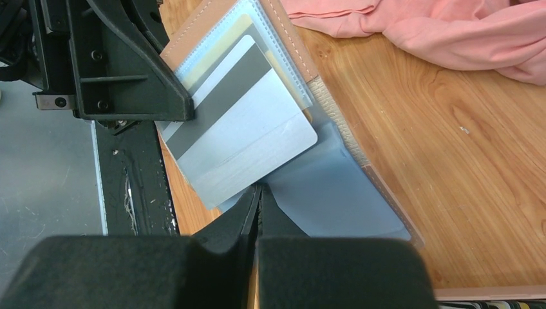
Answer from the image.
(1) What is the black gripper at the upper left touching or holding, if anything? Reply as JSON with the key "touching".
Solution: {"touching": "card"}
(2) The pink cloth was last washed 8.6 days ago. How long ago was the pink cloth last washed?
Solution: The pink cloth was last washed 8.6 days ago.
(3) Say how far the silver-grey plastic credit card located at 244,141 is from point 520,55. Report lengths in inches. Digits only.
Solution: 10.6
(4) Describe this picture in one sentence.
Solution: A black gripper is at a pale card with a dark stripe, which lies over an open holder with clear plastic sleeves on a wooden table, with a pink cloth nearby.
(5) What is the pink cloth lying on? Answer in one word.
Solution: Table
